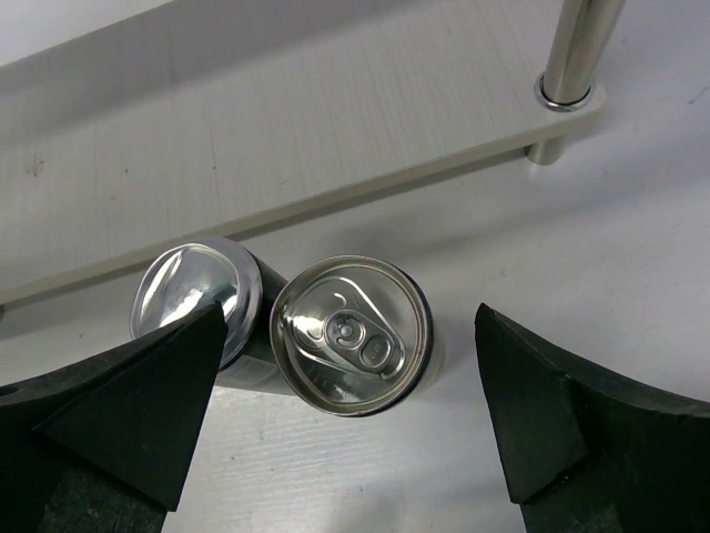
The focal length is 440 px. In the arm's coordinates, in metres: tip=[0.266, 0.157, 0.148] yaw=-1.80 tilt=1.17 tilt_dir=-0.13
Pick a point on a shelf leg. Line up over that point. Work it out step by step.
Shelf leg: at (571, 57)
Where the gripper would land: (348, 318)
Gap right in the picture ≈ 0.096 m
Gap up in the picture ≈ 0.131 m
Picture right, in the arm's axes = (cos(yaw), sin(yaw)) = (cos(-1.80), sin(-1.80)) = (-0.227, -0.974)
Picture up, in the arm's axes = (-sin(yaw), cos(yaw)) = (0.974, -0.227)
Move = gap right · picture right + gap up · picture up = 0.096 · (-0.227, -0.974) + 0.131 · (0.974, -0.227) = (0.106, -0.123) m
Goal = tip + move = (0.266, 0.157) + (0.106, -0.123) = (0.372, 0.034) m
Distance to move = √(0.106² + (-0.123)²) = 0.162 m
Lined up already (within 0.02 m)? 0.162 ≥ 0.02, so no
